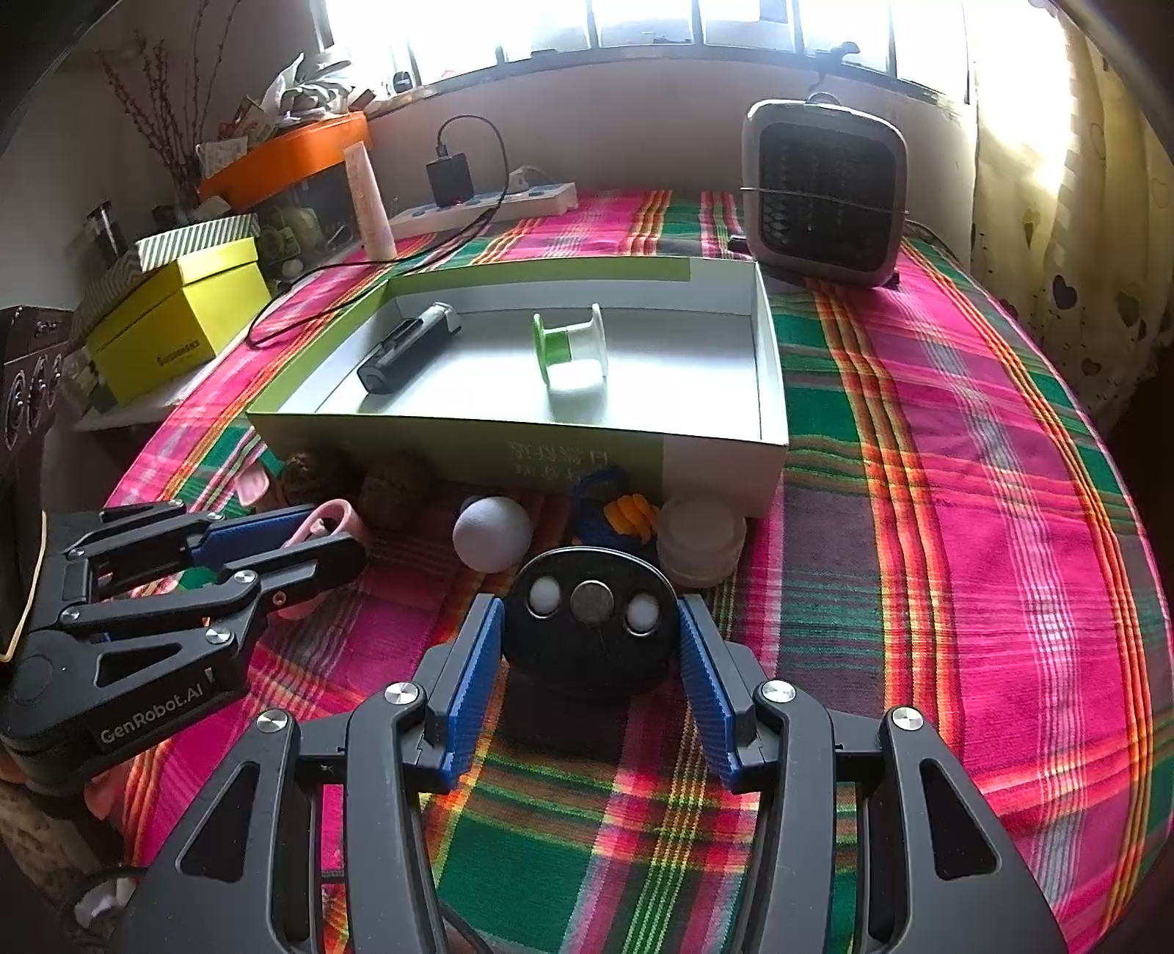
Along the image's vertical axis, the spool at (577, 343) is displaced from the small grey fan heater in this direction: down.
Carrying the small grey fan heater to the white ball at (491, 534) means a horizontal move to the left in the frame.
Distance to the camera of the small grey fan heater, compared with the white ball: farther.
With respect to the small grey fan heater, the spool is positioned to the left in the frame.
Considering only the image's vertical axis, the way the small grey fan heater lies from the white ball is up.
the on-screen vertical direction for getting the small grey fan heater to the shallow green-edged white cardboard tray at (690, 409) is down
